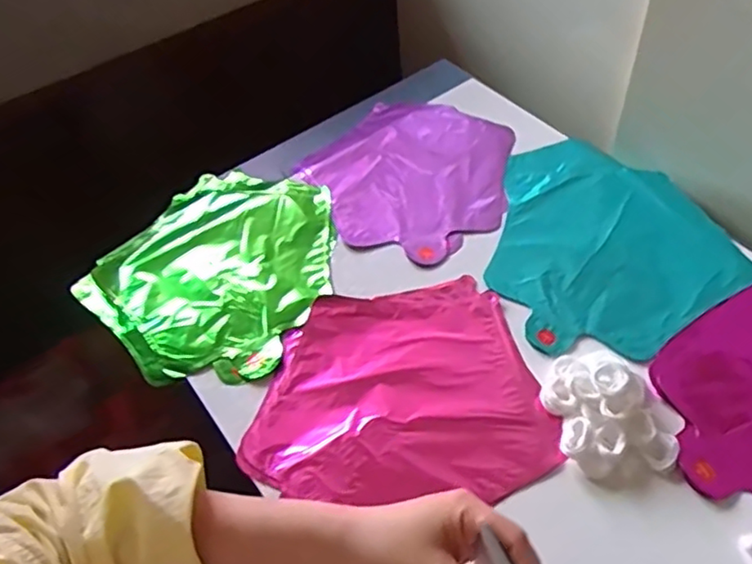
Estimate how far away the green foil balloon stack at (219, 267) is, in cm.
63.3
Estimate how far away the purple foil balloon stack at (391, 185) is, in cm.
69.2
